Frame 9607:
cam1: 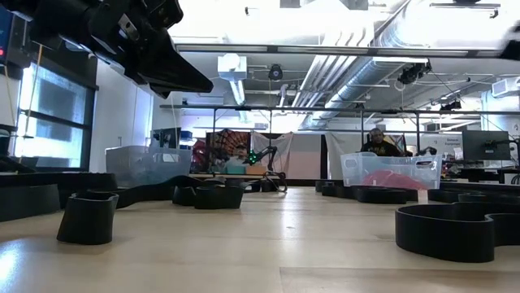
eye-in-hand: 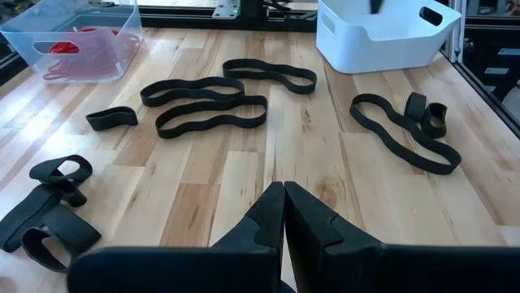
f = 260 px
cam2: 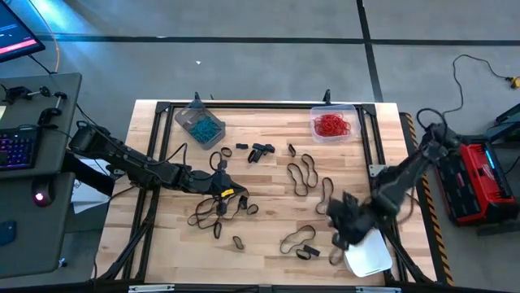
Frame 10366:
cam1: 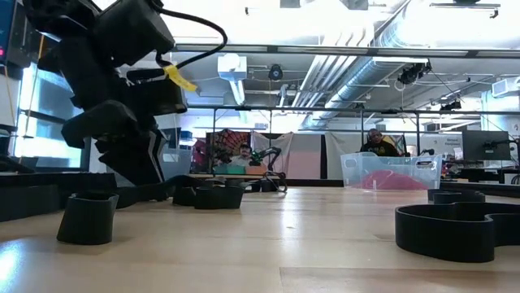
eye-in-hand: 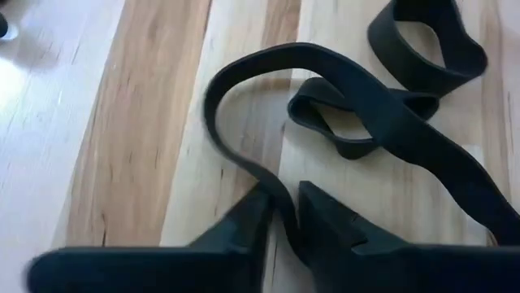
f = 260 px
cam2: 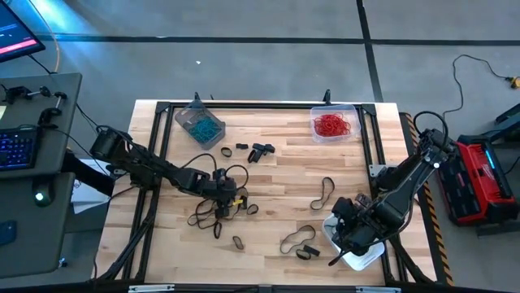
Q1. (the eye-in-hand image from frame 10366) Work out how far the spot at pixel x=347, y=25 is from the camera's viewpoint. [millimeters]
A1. Around 122 millimeters.

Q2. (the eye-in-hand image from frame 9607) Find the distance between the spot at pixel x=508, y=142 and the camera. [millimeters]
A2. That's 321 millimeters.

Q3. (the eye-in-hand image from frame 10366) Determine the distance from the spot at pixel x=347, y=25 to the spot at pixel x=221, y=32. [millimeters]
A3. Estimated: 59 millimeters.

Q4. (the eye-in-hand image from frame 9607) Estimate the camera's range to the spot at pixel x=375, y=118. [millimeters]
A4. About 352 millimeters from the camera.

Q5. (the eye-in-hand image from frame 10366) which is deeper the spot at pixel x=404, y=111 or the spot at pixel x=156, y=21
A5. The spot at pixel x=156, y=21 sits farther back.

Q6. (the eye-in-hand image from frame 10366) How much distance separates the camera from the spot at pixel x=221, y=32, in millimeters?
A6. 123 millimeters from the camera.

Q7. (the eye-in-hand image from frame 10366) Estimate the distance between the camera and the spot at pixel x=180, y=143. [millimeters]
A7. It's roughly 112 millimeters from the lens.

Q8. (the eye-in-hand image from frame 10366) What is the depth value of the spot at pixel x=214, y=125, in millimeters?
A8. 110 millimeters or so.

